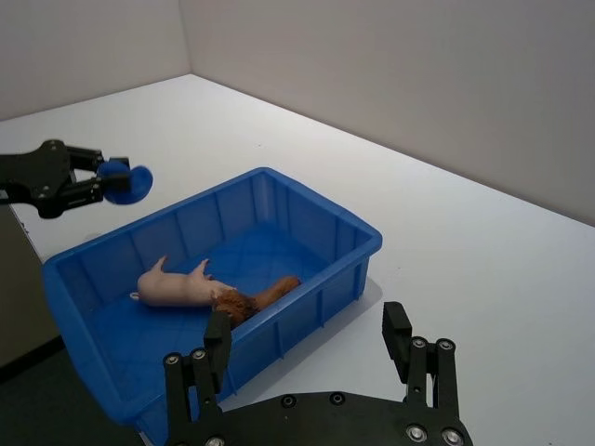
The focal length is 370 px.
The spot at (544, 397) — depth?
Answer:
27.8 cm
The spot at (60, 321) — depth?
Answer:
25.8 cm
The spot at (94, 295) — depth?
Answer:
34.3 cm
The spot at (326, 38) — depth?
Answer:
59.6 cm
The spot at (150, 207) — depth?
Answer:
49.0 cm
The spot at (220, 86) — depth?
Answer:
85.4 cm
